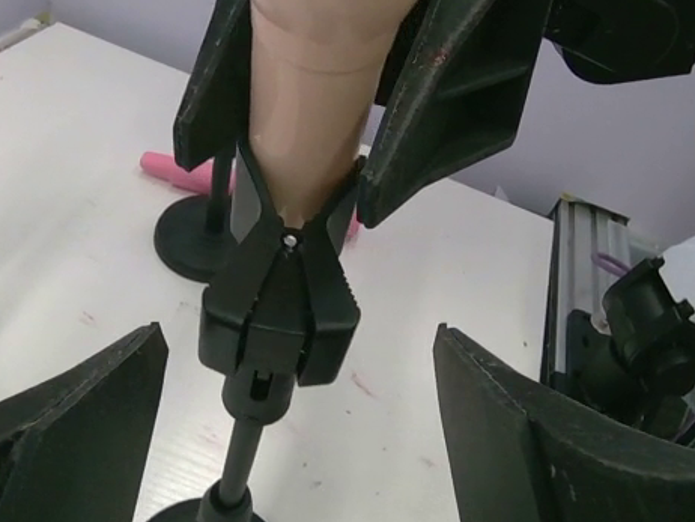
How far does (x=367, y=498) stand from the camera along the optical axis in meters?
0.436

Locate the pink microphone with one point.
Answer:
(167, 167)

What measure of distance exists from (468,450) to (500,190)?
715mm

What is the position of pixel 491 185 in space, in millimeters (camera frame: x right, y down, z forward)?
(192, -101, 800)

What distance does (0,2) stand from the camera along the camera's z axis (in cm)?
71.3

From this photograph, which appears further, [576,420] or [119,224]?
[119,224]

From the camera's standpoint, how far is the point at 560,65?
678 millimetres

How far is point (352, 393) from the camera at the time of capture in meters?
0.496

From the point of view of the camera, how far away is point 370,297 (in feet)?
1.892

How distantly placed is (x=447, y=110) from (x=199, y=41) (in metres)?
0.700

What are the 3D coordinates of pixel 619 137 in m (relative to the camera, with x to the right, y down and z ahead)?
(0.323, -0.147, 0.713)

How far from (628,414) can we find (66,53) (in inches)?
29.46

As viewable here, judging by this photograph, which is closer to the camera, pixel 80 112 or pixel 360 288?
pixel 360 288

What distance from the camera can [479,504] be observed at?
0.110 m

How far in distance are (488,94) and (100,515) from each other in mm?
148

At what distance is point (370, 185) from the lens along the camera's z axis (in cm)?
13.3

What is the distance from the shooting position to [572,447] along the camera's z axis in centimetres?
7.5

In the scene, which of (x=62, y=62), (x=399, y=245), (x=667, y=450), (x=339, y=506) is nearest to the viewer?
(x=667, y=450)
